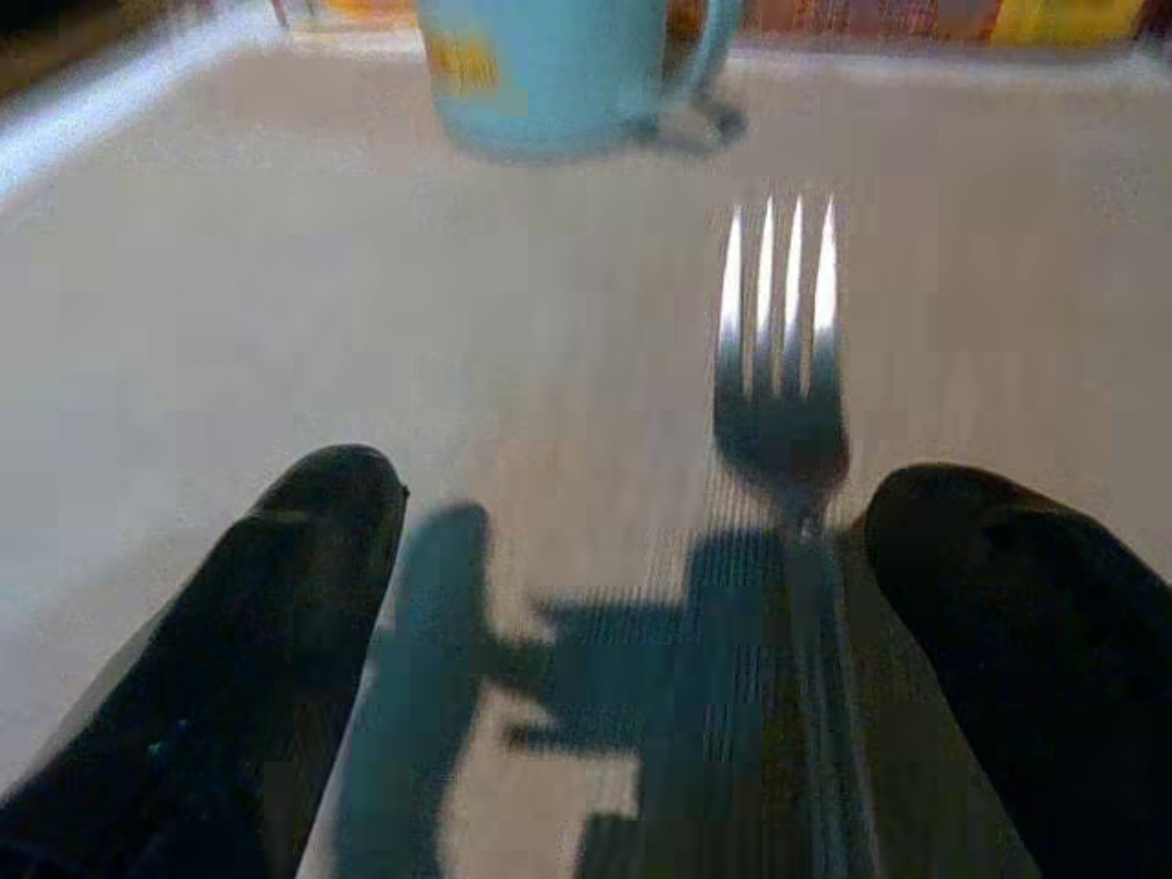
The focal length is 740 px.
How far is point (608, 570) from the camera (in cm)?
12.0
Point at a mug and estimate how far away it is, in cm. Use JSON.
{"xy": [535, 77], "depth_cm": 19.5}
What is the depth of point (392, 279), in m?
0.185
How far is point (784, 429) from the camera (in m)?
0.140
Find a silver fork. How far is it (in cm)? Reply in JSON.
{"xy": [779, 425], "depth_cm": 14.1}
